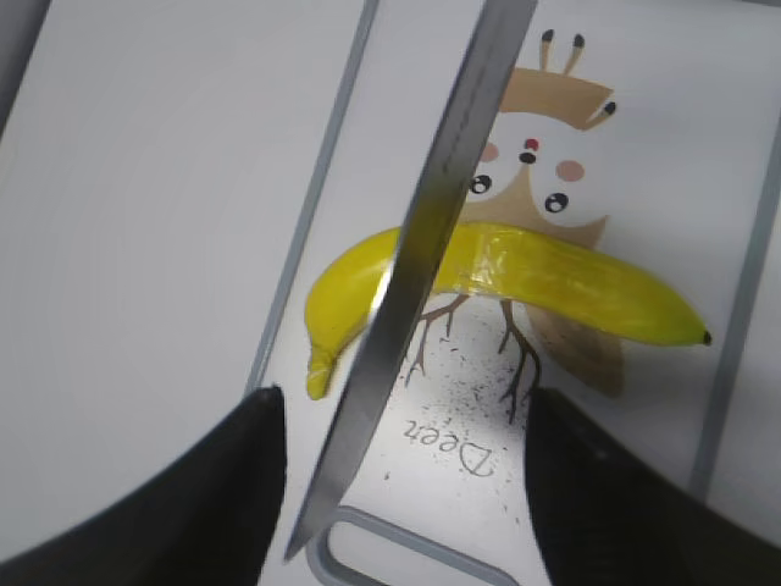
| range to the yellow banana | 25.7 cm. |
